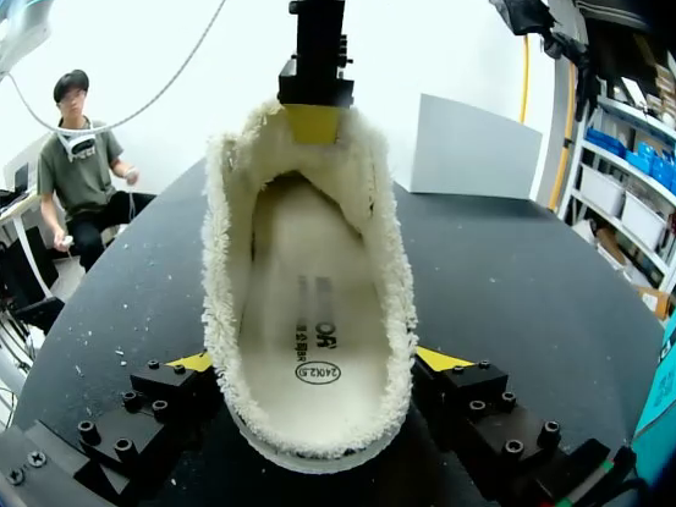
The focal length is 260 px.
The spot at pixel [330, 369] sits 9.3cm from the camera.
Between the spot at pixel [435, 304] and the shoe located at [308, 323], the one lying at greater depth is the spot at pixel [435, 304].
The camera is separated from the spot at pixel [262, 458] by 7.8cm.
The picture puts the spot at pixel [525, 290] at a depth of 17.8cm.
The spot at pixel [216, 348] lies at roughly 7.2cm from the camera.
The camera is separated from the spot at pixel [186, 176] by 41.3cm.
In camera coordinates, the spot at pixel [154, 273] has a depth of 17.3cm.
